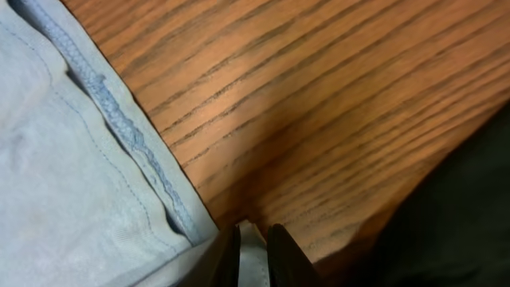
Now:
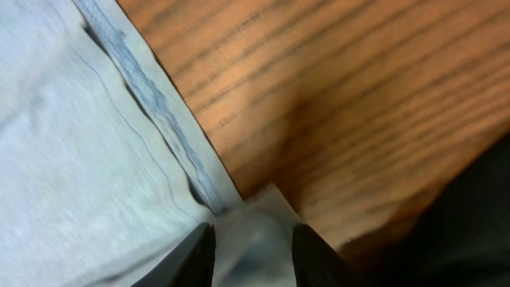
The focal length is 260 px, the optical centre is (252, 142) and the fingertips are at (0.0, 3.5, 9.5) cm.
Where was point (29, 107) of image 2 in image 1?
[9, 145]
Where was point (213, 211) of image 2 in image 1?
[190, 240]
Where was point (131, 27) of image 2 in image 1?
[111, 70]
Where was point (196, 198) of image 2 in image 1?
[173, 228]
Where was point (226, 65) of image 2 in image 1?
[199, 104]
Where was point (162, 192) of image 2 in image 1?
[140, 223]
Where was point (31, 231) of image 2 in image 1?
[6, 268]
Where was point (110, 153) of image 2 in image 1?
[90, 187]
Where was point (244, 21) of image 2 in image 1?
[214, 65]
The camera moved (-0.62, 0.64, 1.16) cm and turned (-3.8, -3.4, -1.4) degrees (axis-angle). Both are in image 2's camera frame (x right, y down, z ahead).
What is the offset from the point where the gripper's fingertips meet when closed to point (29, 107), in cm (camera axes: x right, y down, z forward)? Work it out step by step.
In image 1: (9, 145)
Lens distortion: small
With the camera's turn undone = (9, 145) rotated by (3.8, 3.4, 1.4) degrees = (36, 123)
Shift in y = 123 - 107 = 16 px
Pixels from centre = 123 - 142 = -19 px
Depth = (focal length · move down - pixels from centre · move ahead) / shift = (260 · 0.64 - (-19) · 1.16) / 16 = (166.4 - (-22.04)) / 16 = 188.44 / 16 = 11.8 cm
Right of the camera ≈ -10.3 cm
Down from the camera ≈ -1.6 cm
Offset = (right, down, depth) - fingertips = (-10.3, -1.6, 11.8) - (0.0, 3.5, 9.5) = (-10.3, -5.1, 2.3) cm
Would closing now pinch that exact spot? no
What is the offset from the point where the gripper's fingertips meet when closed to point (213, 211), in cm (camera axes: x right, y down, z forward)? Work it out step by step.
In image 1: (190, 240)
Lens distortion: small
With the camera's turn undone = (190, 240) rotated by (3.8, 3.4, 1.4) degrees = (205, 218)
Shift in x = 205 - 213 = -8 px, too small to triangulate
Estimated depth ≈ 12.1 cm
Right of the camera = (x - centre x) · depth / focal length = (213 - 252) · 12.1 / 260 = -1.8 cm
Down from the camera = (y - centre y) · depth / focal length = (211 - 142) · 12.1 / 260 = 3.2 cm
Offset = (right, down, depth) - fingertips = (-1.8, 3.2, 12.1) - (0.0, 3.5, 9.5) = (-1.8, -0.3, 2.6) cm
Would closing now pinch that exact spot? no
